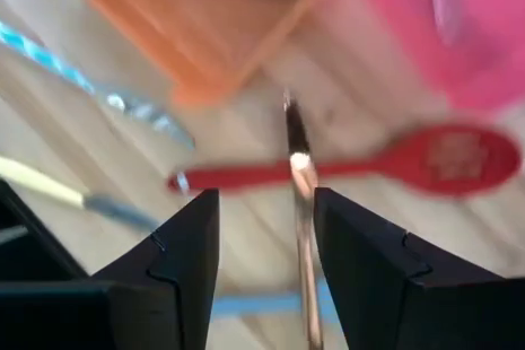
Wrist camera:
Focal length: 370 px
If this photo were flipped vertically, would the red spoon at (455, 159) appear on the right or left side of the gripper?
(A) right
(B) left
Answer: (A) right
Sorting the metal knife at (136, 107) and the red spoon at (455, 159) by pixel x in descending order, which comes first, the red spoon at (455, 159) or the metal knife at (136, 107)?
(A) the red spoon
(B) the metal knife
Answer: (A) the red spoon
